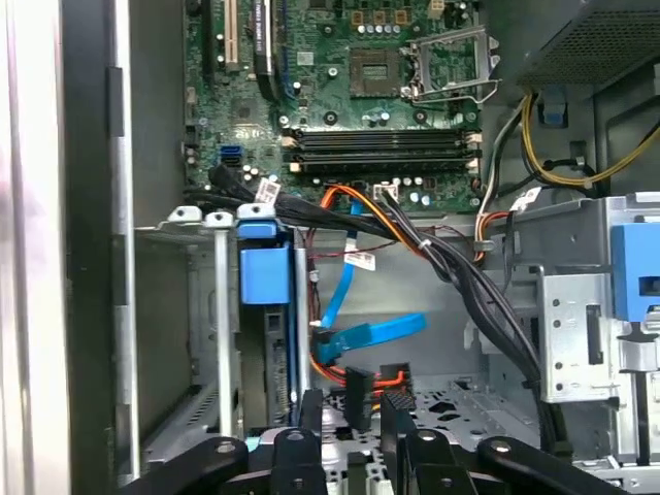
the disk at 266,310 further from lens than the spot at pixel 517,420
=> No
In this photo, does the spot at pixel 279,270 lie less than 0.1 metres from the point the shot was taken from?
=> No
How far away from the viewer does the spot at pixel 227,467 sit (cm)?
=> 10.3 centimetres
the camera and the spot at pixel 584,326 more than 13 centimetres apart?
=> Yes
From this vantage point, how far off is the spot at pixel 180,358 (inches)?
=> 12.2 inches
